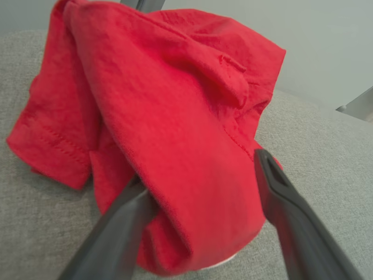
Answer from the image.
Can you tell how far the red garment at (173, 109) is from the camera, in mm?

Approximately 97 millimeters

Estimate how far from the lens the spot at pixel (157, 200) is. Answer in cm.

Approximately 8.5 centimeters

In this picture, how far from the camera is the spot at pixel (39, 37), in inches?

Approximately 8.3 inches

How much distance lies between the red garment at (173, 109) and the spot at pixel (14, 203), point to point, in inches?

Approximately 3.9 inches

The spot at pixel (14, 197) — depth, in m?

Approximately 0.124 meters

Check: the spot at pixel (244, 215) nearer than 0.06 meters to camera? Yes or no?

No

